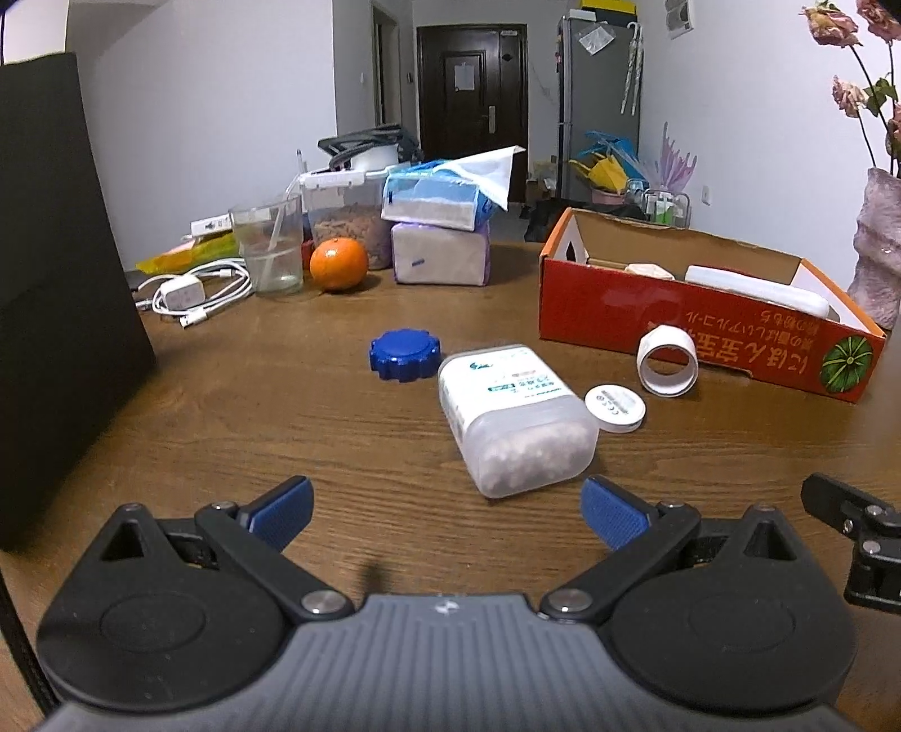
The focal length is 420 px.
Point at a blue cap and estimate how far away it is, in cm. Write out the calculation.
Location: (405, 354)
Edge pixels: (369, 355), (440, 355)
Size in pixels = 440 - 369 = 71 px
Real size ~ 5.1 cm
Depth = focal length * real size / size in pixels = 420 * 5.1 / 71 = 30.2 cm
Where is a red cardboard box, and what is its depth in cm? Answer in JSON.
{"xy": [592, 303], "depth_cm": 30.3}
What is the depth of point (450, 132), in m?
3.976
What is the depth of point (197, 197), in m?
2.495
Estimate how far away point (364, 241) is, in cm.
46.7
